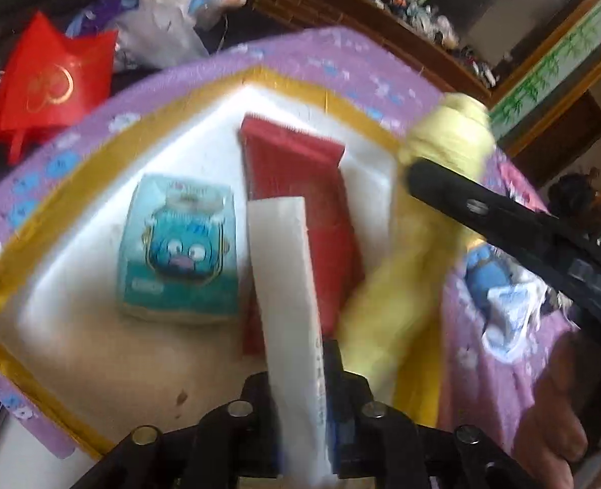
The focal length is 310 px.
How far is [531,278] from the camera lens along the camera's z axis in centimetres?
27.5

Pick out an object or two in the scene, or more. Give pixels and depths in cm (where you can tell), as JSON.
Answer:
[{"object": "red pouch", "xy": [297, 181], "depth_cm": 20.4}, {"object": "towel", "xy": [413, 262], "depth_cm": 13.9}, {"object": "red bag", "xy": [51, 81]}, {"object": "flat white packet", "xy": [287, 281], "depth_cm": 8.3}, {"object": "teal tissue pack", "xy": [179, 246], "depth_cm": 14.1}]

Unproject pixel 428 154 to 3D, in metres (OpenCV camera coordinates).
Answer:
(0.060, -0.043, 0.134)

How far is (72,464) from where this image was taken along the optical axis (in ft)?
0.262

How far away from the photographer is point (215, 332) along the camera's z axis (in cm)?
14.0

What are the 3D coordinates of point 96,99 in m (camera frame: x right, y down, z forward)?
(-0.408, -0.299, 0.475)

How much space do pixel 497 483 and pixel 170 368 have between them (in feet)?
0.426

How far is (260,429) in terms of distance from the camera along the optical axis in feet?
0.237

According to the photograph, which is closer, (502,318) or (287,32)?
(502,318)

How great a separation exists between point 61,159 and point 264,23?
1272 millimetres

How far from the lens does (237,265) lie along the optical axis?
0.507 feet

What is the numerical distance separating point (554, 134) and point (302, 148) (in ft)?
15.496

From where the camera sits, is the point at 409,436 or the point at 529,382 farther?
the point at 529,382

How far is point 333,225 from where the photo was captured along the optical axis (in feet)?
0.638

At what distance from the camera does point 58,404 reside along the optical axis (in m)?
0.086

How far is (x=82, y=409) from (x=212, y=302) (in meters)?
0.079

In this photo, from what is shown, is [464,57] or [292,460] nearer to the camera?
[292,460]

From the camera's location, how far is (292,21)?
1094 millimetres
